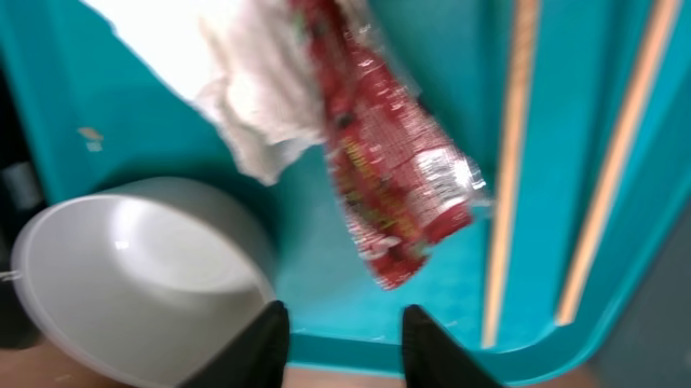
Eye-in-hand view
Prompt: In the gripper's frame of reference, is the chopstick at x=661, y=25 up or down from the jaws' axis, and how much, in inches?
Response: The TCP, moving up or down in the gripper's frame to center on the chopstick at x=661, y=25, needs to go 2.8 in up.

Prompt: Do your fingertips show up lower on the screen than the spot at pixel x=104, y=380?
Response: No.

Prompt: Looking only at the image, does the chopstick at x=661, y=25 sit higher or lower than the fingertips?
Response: The chopstick at x=661, y=25 is higher in the image.

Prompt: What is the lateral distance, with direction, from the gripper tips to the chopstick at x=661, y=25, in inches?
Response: In the left-right direction, the chopstick at x=661, y=25 is displaced from the claw by 4.3 in to the right.

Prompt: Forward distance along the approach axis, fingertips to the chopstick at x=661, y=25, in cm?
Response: In the pointing direction, the distance still to close between the jaws and the chopstick at x=661, y=25 is 6.4 cm.

